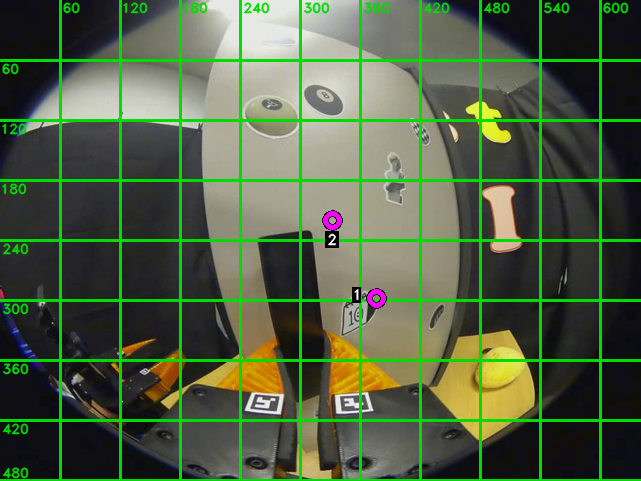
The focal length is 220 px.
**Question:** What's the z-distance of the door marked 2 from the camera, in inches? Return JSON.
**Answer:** {"estimate_in": 6.2}

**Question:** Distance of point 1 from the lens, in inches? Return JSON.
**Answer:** {"estimate_in": 7.3}

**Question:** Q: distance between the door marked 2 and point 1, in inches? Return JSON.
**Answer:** {"estimate_in": 3.6}

